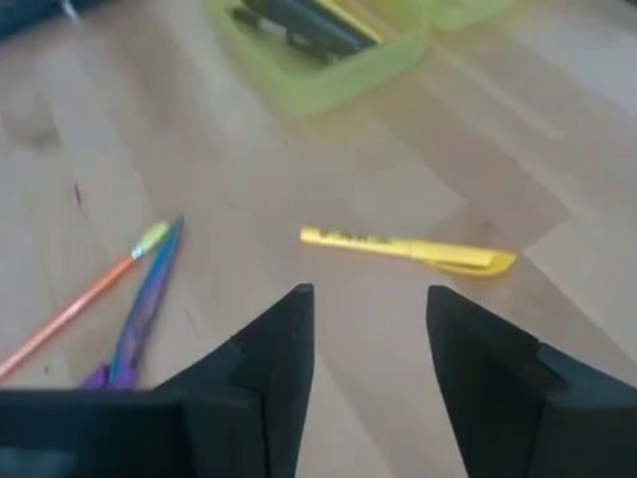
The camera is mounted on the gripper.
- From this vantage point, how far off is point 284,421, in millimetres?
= 74
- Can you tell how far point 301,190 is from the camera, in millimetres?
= 322
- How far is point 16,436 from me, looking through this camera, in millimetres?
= 37
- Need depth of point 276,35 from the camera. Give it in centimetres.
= 41.8
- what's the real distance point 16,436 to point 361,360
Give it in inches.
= 9.0
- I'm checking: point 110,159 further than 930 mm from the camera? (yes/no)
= No.
